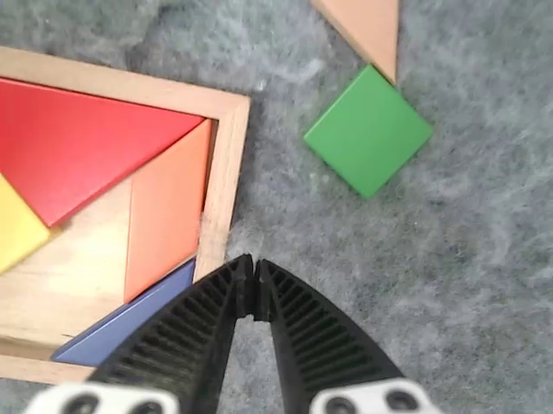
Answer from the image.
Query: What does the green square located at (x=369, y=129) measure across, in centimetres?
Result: It measures about 3.6cm.
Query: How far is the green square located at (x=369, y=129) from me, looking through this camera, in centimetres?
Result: That's 14.5cm.
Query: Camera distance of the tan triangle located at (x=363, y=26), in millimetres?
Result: Looks like 138mm.
